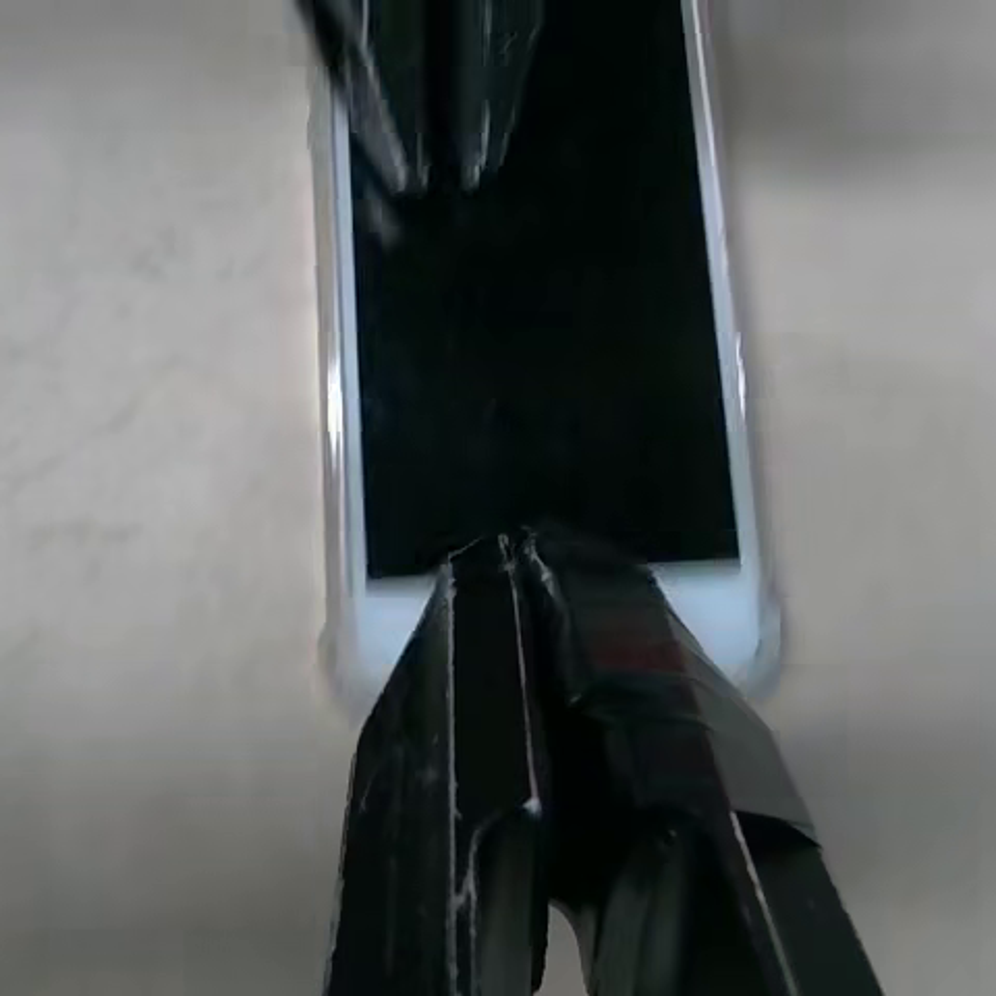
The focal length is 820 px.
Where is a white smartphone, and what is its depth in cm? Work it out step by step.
Position in the image: (534, 357)
Edges: (321, 360), (740, 340)
Span in pixels = sqrt((740 - 321)^2 + (360 - 340)^2) = 419 px
True span ≈ 5.6 cm
Distance from the camera = focal length * true span / span in pixels = 820 * 5.6 / 419 = 11.0 cm
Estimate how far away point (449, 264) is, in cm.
10.6
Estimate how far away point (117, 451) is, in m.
0.103
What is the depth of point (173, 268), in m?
0.106
